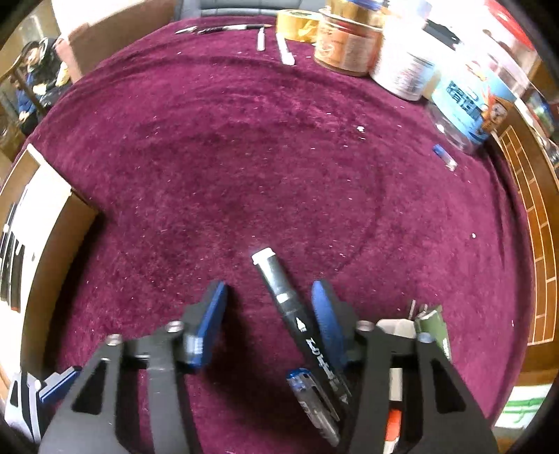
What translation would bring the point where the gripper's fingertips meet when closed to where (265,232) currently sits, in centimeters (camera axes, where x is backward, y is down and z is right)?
(-0.2, -3.4, -0.3)

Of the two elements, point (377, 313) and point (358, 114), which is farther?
point (358, 114)

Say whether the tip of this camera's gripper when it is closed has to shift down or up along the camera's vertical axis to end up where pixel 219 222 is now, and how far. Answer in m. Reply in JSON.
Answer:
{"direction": "up", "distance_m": 0.040}

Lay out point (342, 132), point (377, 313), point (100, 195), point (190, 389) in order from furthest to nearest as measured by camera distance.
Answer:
point (342, 132)
point (100, 195)
point (377, 313)
point (190, 389)

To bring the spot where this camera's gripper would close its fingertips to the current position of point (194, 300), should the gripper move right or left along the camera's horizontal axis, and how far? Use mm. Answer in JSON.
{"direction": "left", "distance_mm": 44}

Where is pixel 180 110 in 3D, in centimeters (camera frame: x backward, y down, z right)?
(-17.1, -11.3, -8.4)

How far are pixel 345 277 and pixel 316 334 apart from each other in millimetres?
41

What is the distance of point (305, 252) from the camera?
0.128 metres

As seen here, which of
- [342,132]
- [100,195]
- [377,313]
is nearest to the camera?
[377,313]

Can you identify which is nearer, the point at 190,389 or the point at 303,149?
the point at 190,389

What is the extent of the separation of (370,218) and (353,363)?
0.337ft

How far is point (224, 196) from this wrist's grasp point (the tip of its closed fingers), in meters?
0.066

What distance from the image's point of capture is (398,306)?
116 mm

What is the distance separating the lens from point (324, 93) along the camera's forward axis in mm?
188

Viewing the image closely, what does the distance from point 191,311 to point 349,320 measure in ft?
0.224

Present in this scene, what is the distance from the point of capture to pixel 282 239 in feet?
0.427

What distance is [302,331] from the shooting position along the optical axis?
0.330 ft

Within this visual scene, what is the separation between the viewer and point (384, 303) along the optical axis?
0.383 feet

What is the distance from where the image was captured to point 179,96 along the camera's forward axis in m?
0.180

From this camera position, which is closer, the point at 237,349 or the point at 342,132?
the point at 237,349

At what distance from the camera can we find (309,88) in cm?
19.0

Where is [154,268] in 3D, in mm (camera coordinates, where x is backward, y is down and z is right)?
(-119, 25, -71)

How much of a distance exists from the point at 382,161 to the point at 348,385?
6.56 inches

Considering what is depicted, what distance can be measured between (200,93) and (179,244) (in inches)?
6.31

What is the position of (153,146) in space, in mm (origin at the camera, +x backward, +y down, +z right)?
(-154, -70, -98)

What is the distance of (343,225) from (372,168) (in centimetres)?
6.0

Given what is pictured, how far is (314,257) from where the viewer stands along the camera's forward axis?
0.126 metres
